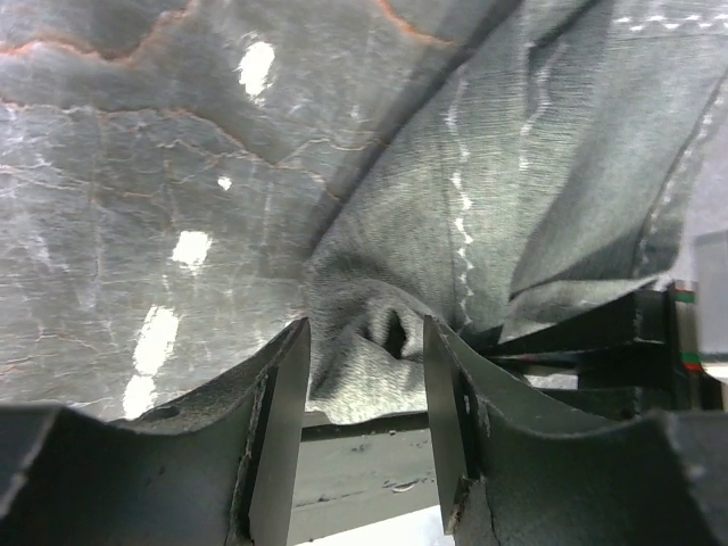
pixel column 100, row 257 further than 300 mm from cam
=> No
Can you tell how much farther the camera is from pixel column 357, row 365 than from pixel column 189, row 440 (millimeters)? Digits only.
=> 126
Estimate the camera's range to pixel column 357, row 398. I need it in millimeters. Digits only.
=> 178
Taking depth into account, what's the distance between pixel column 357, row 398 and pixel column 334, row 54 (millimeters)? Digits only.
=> 125
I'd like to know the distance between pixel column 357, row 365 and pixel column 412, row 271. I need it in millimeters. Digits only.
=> 53
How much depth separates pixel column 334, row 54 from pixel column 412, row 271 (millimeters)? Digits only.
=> 69
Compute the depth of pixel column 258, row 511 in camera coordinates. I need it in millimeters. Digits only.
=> 80
